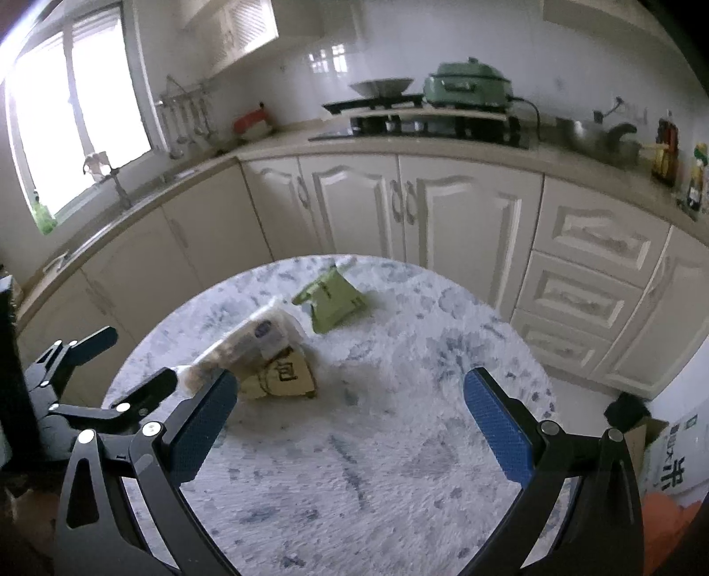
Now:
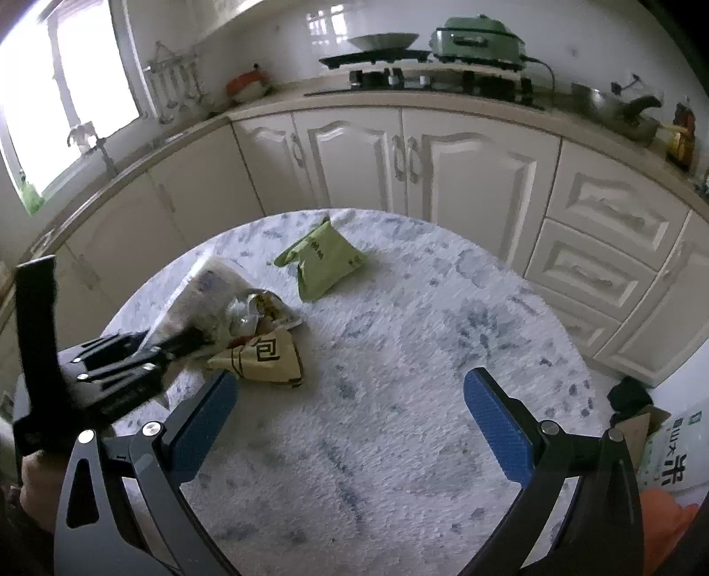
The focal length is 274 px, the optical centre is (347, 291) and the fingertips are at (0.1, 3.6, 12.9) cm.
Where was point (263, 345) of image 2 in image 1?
[283, 368]
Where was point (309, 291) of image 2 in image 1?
[320, 325]
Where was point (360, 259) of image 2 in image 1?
[360, 299]
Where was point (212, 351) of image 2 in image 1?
[244, 375]
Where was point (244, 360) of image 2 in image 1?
[269, 381]
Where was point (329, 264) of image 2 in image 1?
[336, 303]
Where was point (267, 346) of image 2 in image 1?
[286, 368]
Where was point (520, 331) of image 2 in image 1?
[490, 352]
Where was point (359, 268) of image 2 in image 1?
[360, 306]
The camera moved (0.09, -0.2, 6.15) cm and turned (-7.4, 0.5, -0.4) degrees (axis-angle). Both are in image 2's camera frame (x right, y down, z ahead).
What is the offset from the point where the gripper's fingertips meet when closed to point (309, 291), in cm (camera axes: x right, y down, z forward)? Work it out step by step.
Same point in image 1: (320, 325)
Lens distortion: small
Corrected for the turn = (320, 325) rotated by (7.4, -0.5, 0.4) degrees = (318, 289)
Parallax in x = 318 - 309 = 9 px, too small to triangulate
Depth by eye ~ 23.8 cm
Right of the camera = (x - centre x) * depth / focal length = (309 - 347) * 23.8 / 274 = -3.3 cm
Down from the camera = (y - centre y) * depth / focal length = (291 - 291) * 23.8 / 274 = 0.0 cm
Offset = (right, down, depth) - fingertips = (-3.3, 0.0, 23.8) - (0.1, 3.6, 12.9) = (-3.4, -3.6, 10.9) cm
Would closing now pinch that exact spot? no
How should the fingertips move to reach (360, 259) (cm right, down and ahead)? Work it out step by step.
Same point in image 1: (360, 299)
Lens distortion: small
Corrected for the turn = (360, 299) rotated by (7.4, -0.5, 0.4) degrees = (358, 264)
Parallax in y = 264 - 259 = 5 px, too small to triangulate
Depth by eye ~ 25.5 cm
Right of the camera = (x - centre x) * depth / focal length = (360 - 347) * 25.5 / 274 = 1.2 cm
Down from the camera = (y - centre y) * depth / focal length = (259 - 291) * 25.5 / 274 = -3.0 cm
Offset = (right, down, depth) - fingertips = (1.2, -3.0, 25.5) - (0.1, 3.6, 12.9) = (1.1, -6.6, 12.6) cm
Would closing now pinch that exact spot? no
